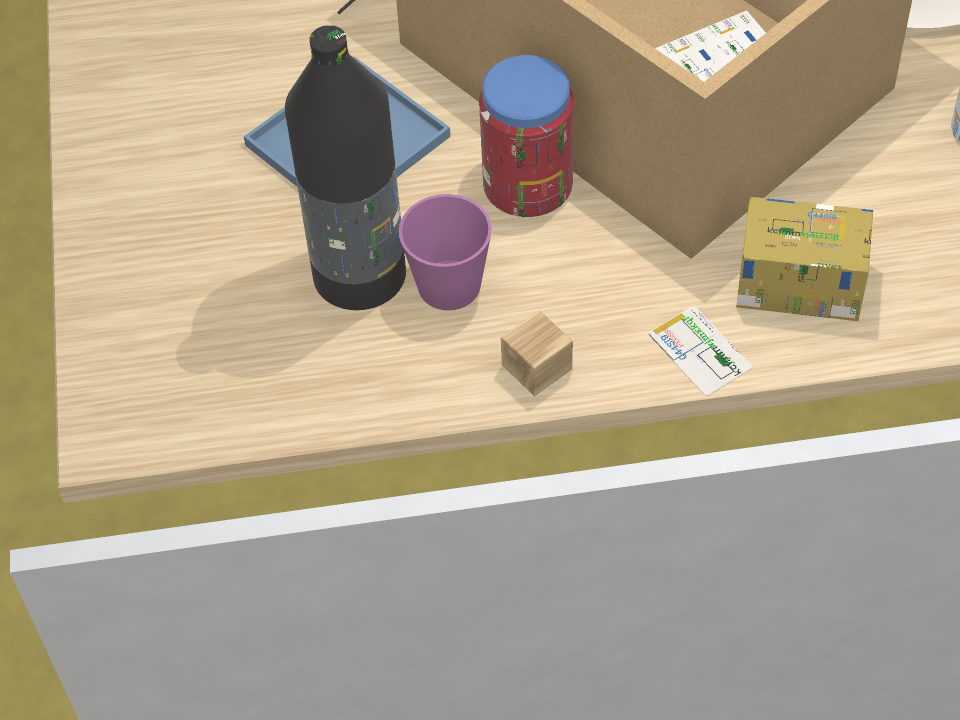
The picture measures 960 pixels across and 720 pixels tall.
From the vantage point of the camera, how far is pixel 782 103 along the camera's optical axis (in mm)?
1799

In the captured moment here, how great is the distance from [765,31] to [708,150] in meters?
0.33

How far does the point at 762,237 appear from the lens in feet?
5.82

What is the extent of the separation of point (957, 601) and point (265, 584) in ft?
2.10

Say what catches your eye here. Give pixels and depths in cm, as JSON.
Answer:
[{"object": "block", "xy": [537, 353], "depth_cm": 174.7}, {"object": "bottle", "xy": [346, 176], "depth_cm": 168.2}]

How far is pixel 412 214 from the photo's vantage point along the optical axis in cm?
180.1

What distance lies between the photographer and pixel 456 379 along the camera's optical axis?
1789mm

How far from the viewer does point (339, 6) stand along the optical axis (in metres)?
2.06

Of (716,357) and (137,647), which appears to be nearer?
(137,647)

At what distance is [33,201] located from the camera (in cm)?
311.3

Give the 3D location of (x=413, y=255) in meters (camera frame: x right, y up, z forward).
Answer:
(-0.059, 0.093, 1.767)

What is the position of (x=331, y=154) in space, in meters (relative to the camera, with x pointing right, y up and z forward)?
(-0.124, 0.172, 1.658)

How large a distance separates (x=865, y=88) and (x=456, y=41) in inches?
15.73

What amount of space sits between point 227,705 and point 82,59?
696 millimetres

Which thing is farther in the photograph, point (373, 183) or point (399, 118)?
point (399, 118)

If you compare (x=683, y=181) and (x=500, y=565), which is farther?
(x=683, y=181)

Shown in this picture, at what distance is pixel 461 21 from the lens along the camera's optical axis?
6.261 ft

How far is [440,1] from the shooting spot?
191.5 cm
